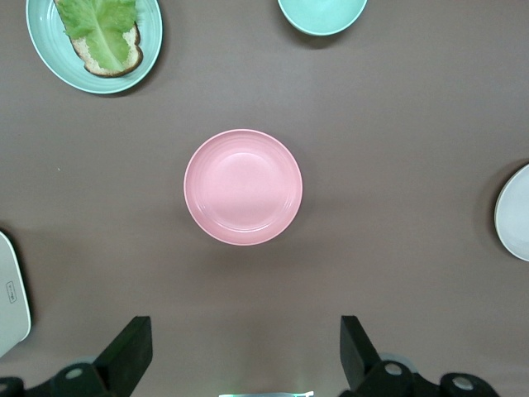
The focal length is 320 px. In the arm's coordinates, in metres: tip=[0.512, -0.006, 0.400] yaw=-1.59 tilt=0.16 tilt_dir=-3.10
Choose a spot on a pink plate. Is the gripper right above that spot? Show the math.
Pink plate: pixel (243, 185)
Going straight down, the gripper lands at: (258, 181)
Error right in the image ≈ -0.026 m
Error up in the image ≈ -0.006 m
Image right, in the arm's axes = (cos(yaw), sin(yaw)) = (cos(-1.59), sin(-1.59)) = (-0.019, -1.000)
Image up, in the arm's axes = (-sin(yaw), cos(yaw)) = (1.000, -0.019)
Move = error right * image right + error up * image up = -0.026 * (-0.019, -1.000) + (-0.006) * (1.000, -0.019) = (-0.006, 0.026) m
Target = tip + move = (0.512, -0.006) + (-0.006, 0.026) = (0.506, 0.020) m
Length of the move = sqrt((-0.006)^2 + 0.026^2) = 0.027 m
Lined up (within 0.02 m)? 0.027 >= 0.02, so no
